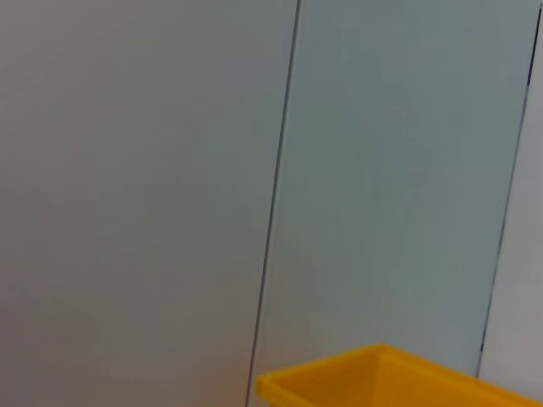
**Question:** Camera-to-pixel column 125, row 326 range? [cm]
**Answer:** 35.0cm.

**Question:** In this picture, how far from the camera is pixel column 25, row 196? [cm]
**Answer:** 29.8cm.

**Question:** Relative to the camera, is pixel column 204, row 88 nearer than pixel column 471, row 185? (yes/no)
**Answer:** Yes.

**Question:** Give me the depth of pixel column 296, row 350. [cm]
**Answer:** 46.5cm.

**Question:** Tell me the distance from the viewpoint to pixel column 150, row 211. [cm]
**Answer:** 34.9cm.

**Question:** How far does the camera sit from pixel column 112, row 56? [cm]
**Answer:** 31.8cm.

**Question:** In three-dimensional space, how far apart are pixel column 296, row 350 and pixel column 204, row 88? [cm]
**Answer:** 22.7cm.

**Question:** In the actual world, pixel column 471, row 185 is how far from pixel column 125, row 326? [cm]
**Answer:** 43.3cm.

